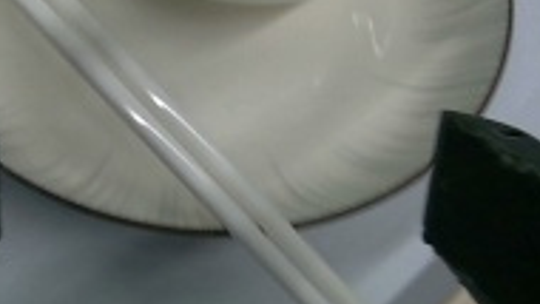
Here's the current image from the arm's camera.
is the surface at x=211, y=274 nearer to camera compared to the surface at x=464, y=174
No
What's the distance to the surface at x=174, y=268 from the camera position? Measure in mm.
Roughly 172 millimeters
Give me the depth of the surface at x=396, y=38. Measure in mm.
Roughly 202 millimeters
